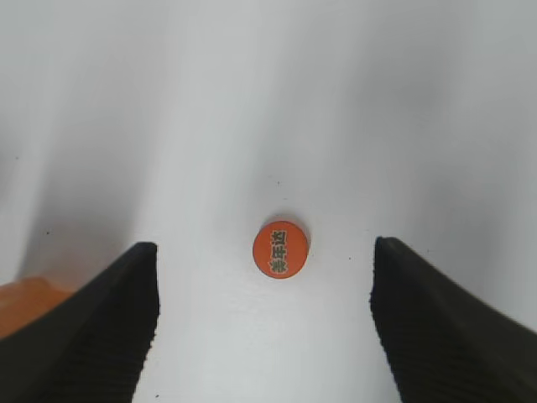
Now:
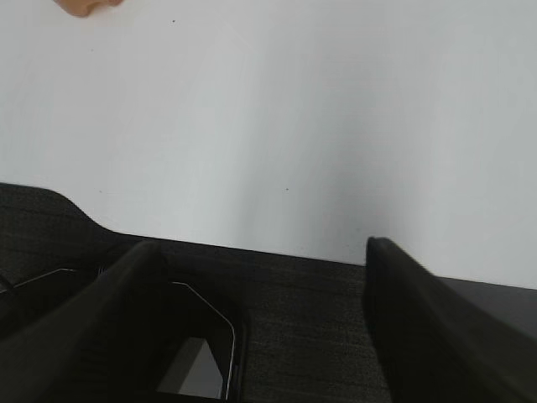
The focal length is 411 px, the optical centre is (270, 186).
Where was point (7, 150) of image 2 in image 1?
out of view
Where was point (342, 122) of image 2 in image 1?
out of view
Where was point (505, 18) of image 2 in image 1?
out of view
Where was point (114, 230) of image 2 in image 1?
out of view
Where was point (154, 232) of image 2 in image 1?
out of view
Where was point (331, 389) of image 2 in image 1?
out of view
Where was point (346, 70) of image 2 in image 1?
out of view
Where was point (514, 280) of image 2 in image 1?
out of view
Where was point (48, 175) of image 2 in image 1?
out of view
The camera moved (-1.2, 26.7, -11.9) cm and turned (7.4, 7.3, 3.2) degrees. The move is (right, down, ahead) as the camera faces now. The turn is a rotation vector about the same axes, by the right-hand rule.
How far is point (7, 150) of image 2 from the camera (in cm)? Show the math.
Match in image 1: out of view, so can't triangulate
Estimated depth ≈ 30.4 cm
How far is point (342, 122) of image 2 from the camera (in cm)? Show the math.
Match in image 1: out of view, so can't triangulate
Estimated depth ≈ 31.1 cm
